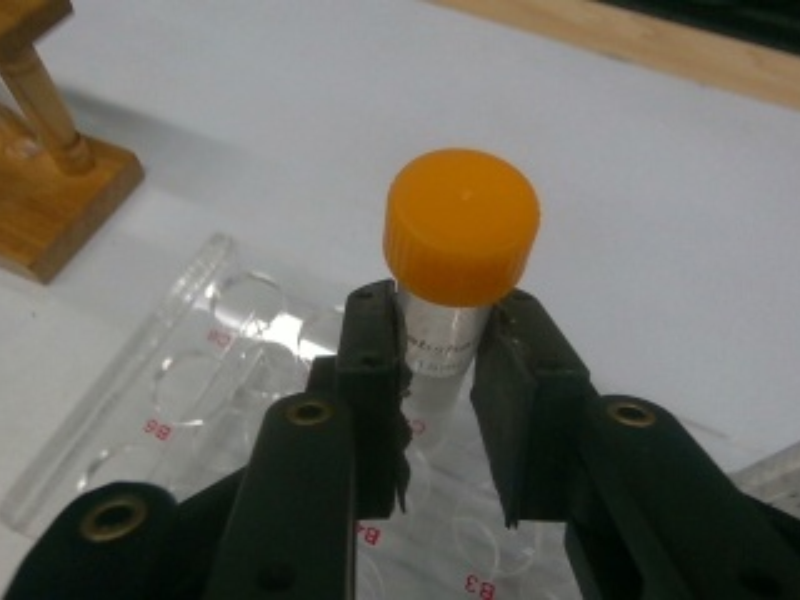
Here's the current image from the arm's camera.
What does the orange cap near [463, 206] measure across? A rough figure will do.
19 mm.
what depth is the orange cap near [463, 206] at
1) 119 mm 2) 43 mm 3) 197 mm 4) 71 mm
4) 71 mm
